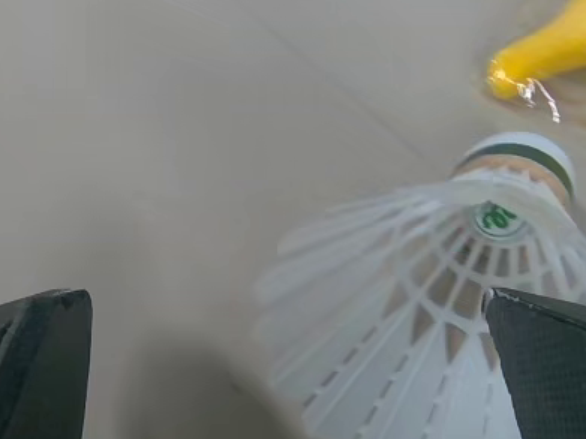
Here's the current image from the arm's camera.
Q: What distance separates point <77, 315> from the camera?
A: I'd say 8.7 centimetres.
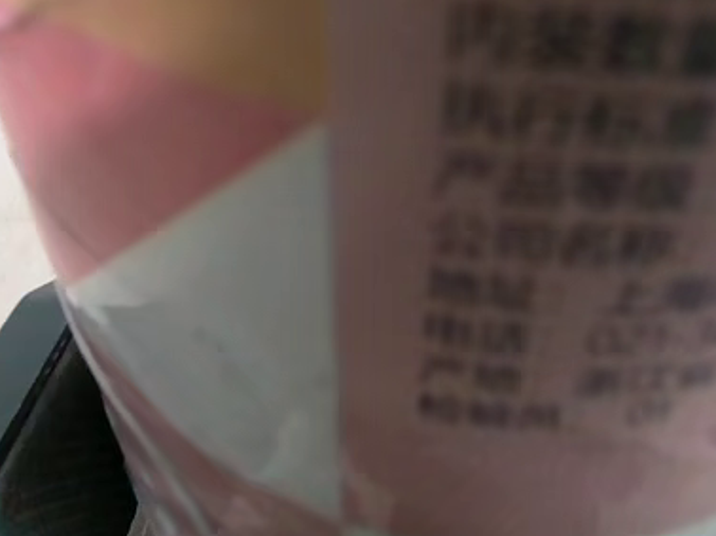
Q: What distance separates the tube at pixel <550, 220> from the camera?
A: I'd say 4.3 centimetres.
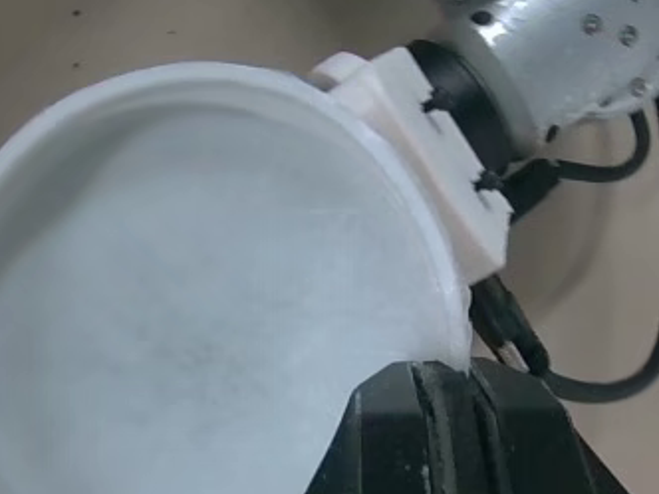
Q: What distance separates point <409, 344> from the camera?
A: I'd say 10.5 centimetres.
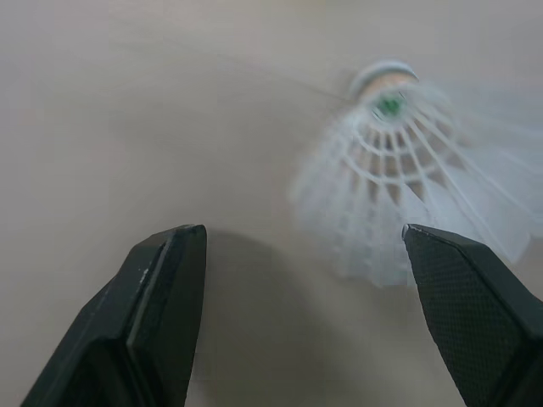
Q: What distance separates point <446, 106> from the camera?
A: I'd say 13.0 centimetres.
